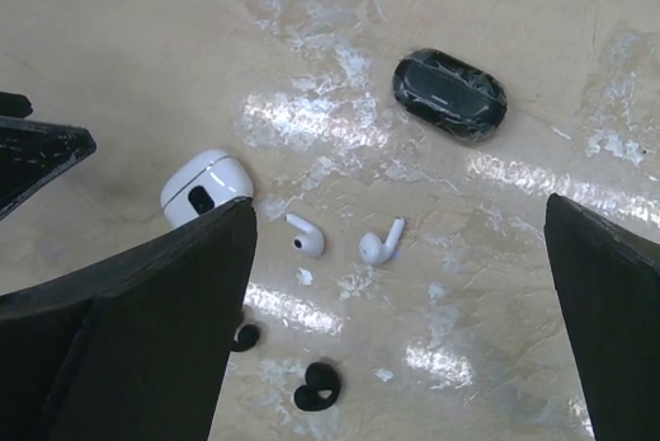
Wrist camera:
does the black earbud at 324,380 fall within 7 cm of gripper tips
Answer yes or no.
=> No
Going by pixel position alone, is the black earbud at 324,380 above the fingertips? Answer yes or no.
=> No
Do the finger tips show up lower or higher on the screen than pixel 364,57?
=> Lower
